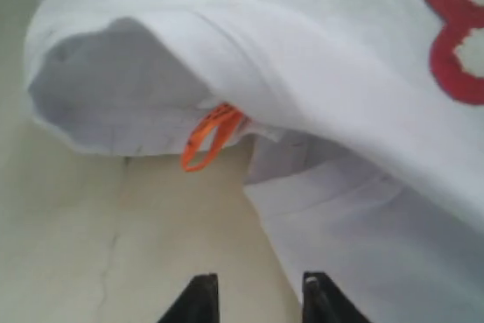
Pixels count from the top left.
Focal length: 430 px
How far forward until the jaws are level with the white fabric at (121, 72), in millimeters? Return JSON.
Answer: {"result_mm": 135}
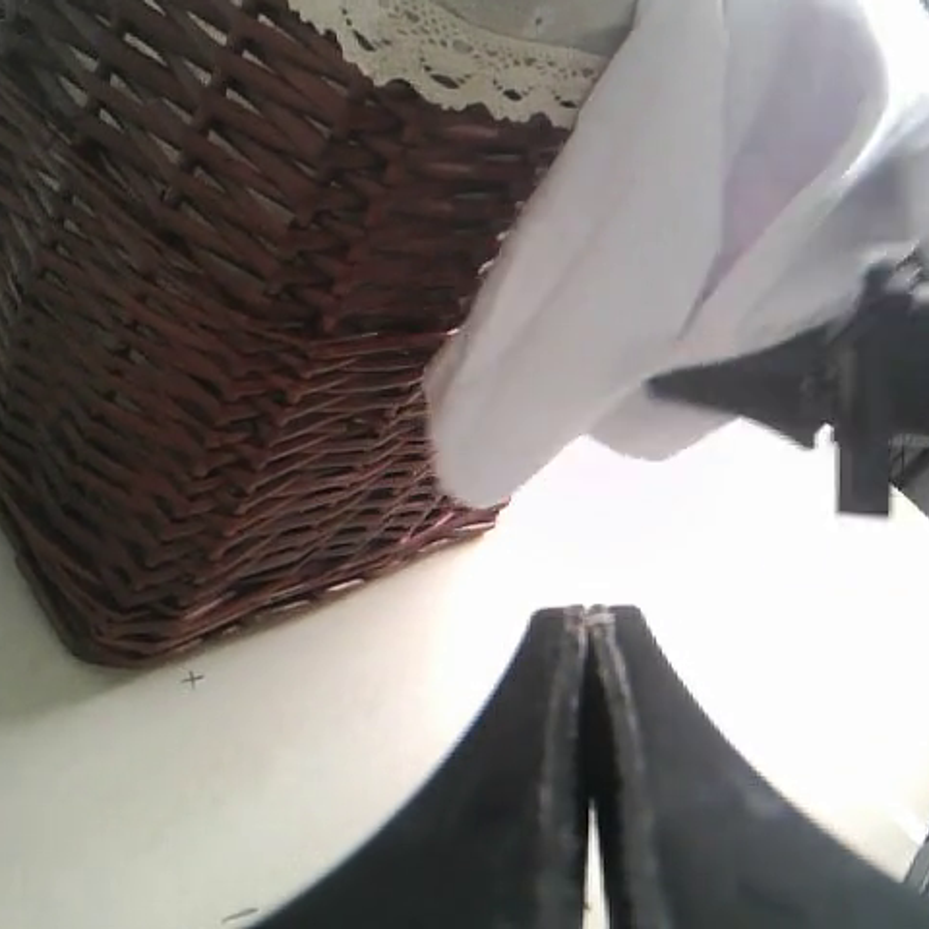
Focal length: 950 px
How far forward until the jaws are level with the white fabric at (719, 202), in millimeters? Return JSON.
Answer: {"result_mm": 178}
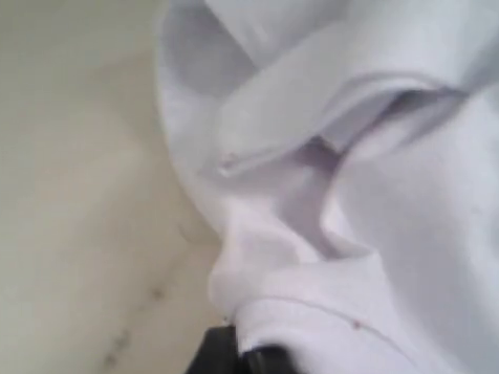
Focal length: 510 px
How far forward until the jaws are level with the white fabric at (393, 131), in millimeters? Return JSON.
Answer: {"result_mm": 55}
